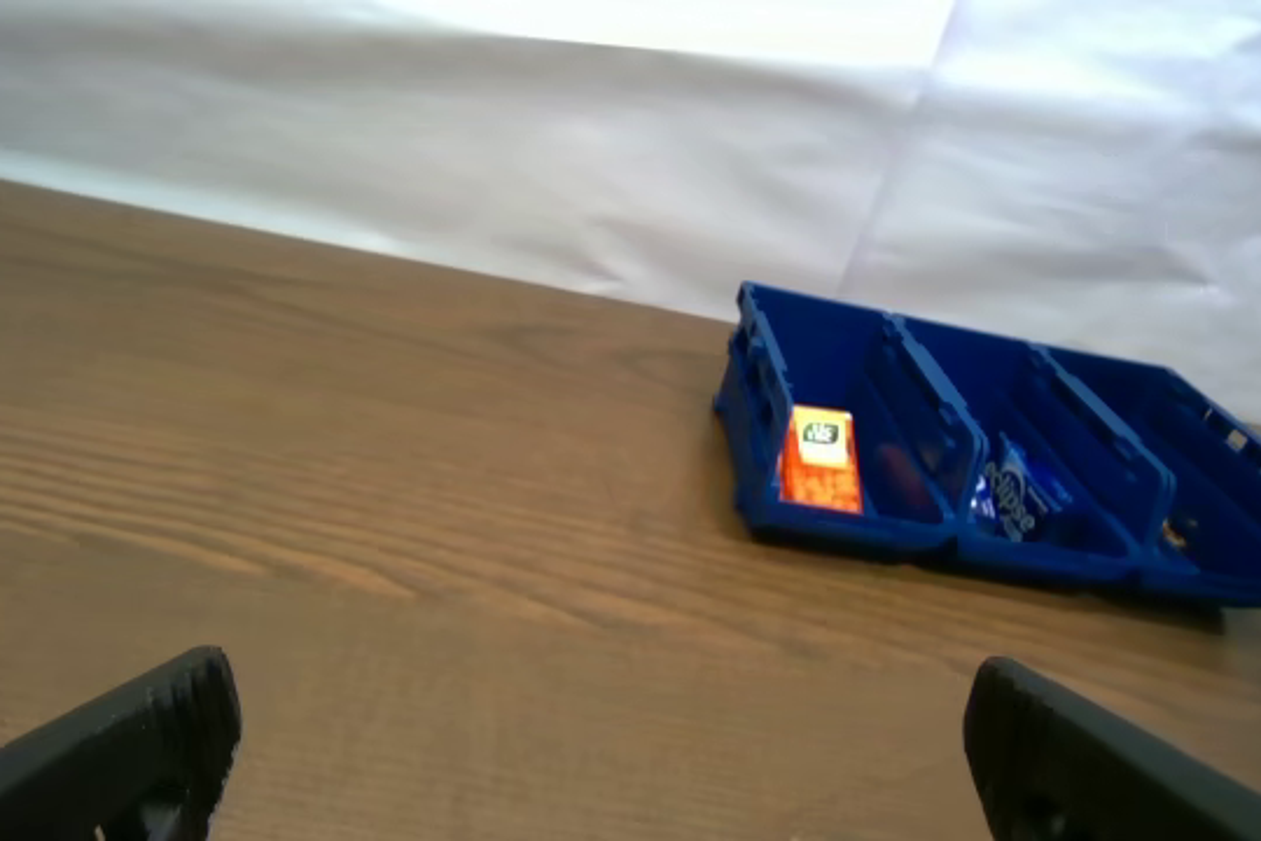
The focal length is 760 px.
How wide does the orange packet measure in inches?
Answer:
Roughly 1.5 in.
